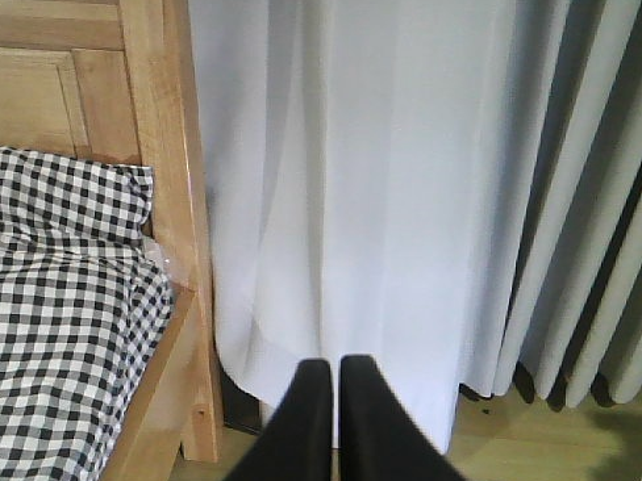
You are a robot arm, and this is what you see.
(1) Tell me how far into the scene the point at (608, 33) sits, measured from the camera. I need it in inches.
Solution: 35.0 inches
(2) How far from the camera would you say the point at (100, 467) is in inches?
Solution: 26.1 inches
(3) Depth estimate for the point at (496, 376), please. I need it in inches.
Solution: 50.0 inches
